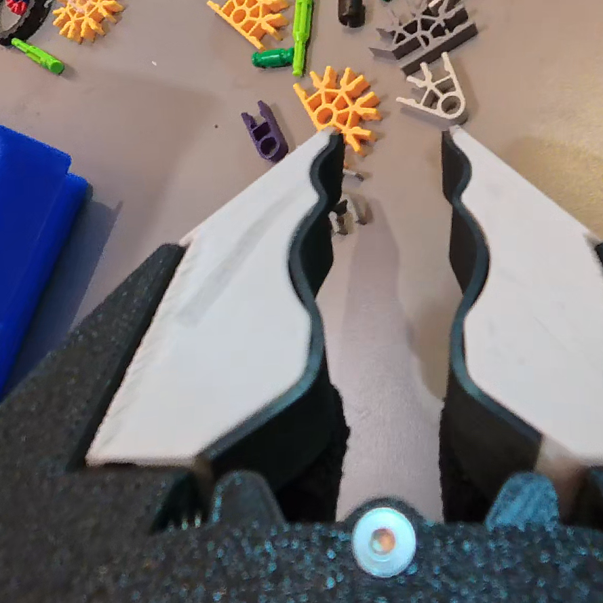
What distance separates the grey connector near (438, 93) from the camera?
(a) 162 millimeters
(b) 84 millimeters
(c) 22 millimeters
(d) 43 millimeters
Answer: a
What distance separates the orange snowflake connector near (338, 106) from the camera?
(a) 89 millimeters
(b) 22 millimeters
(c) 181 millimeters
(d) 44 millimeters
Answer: c
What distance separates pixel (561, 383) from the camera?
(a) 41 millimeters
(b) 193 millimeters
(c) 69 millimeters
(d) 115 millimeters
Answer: c
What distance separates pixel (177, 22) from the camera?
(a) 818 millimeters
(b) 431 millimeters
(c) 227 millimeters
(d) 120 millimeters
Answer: c
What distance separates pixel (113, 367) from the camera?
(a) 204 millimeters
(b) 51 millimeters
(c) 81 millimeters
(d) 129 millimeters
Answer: c
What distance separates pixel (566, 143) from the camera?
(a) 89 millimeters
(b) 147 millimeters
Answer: b
